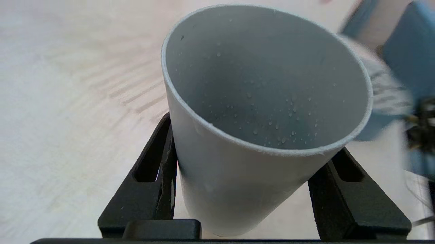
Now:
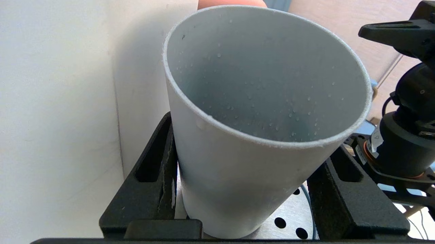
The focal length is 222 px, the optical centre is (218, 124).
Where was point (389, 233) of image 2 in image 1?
on the gripper
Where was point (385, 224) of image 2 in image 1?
on the gripper
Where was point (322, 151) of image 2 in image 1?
on the gripper
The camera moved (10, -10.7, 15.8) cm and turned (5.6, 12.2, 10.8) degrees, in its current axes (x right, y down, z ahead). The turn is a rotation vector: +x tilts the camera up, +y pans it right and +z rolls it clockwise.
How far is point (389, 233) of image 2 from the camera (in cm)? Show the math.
Match in image 1: it moves with the camera, so can't triangulate
Depth by eye: about 6.8 cm
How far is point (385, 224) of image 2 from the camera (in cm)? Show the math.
Match in image 1: it moves with the camera, so can't triangulate
Depth by eye: about 6.8 cm
